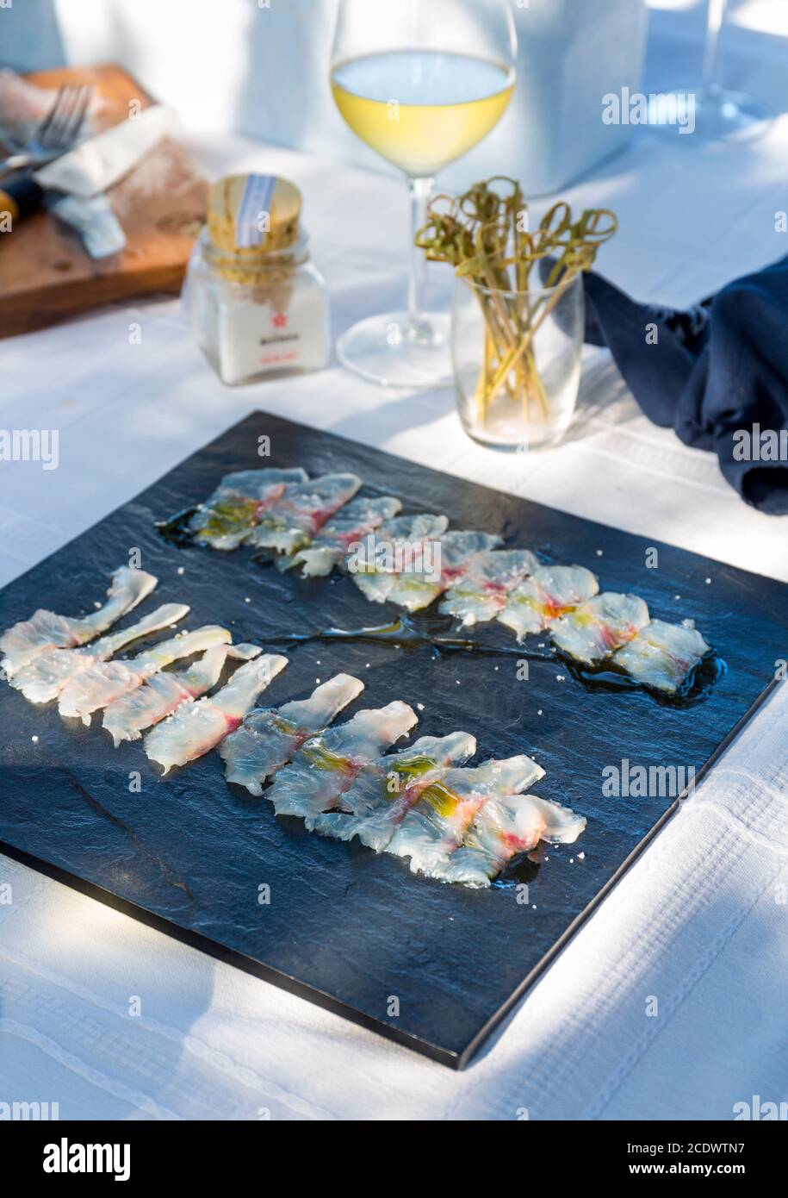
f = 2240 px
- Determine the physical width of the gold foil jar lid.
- 4.1cm
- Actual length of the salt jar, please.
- 9.2cm
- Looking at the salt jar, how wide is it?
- 6.2cm
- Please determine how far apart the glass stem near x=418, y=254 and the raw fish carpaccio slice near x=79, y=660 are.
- 30.3cm
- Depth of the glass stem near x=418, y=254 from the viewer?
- 105.7cm
